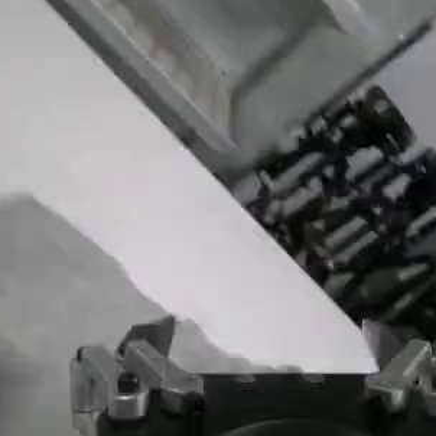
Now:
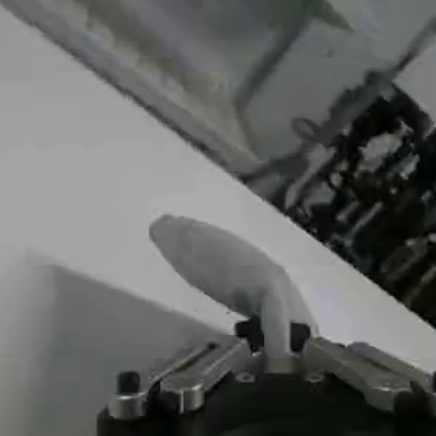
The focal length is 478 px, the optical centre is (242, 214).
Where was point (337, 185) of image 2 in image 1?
[314, 188]
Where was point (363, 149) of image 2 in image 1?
[349, 158]
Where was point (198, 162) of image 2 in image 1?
[130, 102]
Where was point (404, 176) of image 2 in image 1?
[392, 198]
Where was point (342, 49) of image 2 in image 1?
[336, 51]
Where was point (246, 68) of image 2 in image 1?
[249, 63]
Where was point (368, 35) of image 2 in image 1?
[361, 39]
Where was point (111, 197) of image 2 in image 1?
out of view
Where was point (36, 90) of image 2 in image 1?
out of view
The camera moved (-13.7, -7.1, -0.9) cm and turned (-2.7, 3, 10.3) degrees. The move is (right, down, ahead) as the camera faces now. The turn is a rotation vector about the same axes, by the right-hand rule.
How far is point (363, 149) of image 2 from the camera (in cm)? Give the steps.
In image 1: (349, 158)
Lens distortion: small
Corrected for the turn = (349, 158) rotated by (2.7, -3, -10.3) degrees = (310, 120)
Parallax in x = 310 − 363 = -53 px
Pixels from centre = 310 − 242 = 68 px
Depth = (focal length × move right − pixels from centre × move ahead) / parallax = (478 × (-13.7) − 68 × (-0.9)) / (-53) = (-6548.6 − (-61.2)) / (-53) = -6487.4 / (-53) = 122.4 cm
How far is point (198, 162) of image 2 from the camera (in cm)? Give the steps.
In image 1: (130, 102)
Lens distortion: small
Corrected for the turn = (130, 102) rotated by (2.7, -3, -10.3) degrees = (81, 101)
Parallax in x = 81 − 198 = -117 px
Pixels from centre = 81 − 242 = -161 px
Depth = (focal length × move right − pixels from centre × move ahead) / parallax = (478 × (-13.7) − (-161) × (-0.9)) / (-117) = (-6548.6 − 144.9) / (-117) = -6693.5 / (-117) = 57.2 cm
